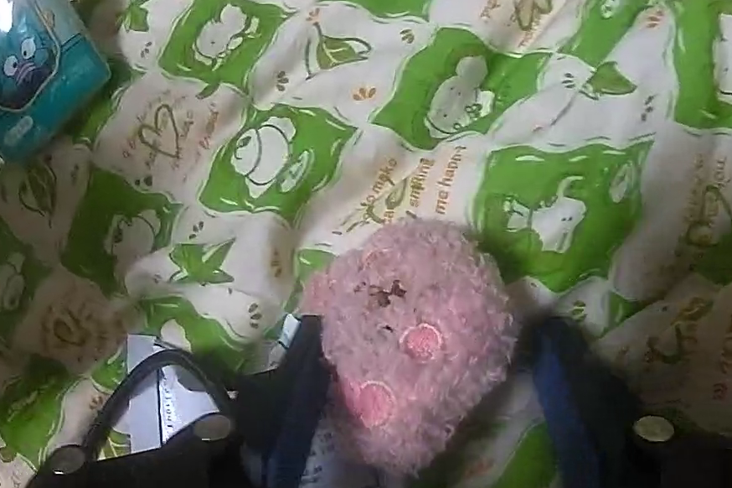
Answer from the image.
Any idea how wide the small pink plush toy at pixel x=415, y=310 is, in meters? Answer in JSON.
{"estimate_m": 0.037}
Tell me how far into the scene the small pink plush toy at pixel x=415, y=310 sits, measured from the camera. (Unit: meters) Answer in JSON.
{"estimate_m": 0.098}
